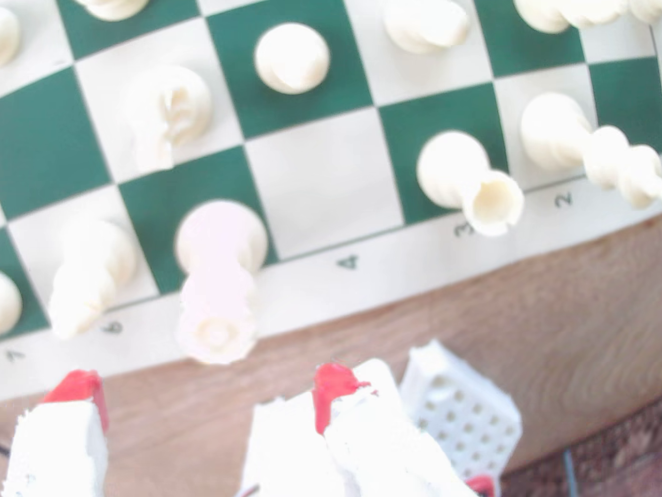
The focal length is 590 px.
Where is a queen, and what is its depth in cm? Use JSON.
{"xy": [219, 293], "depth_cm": 12.7}
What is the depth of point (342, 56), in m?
0.146
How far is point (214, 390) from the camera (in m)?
0.188
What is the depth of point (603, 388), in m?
0.201
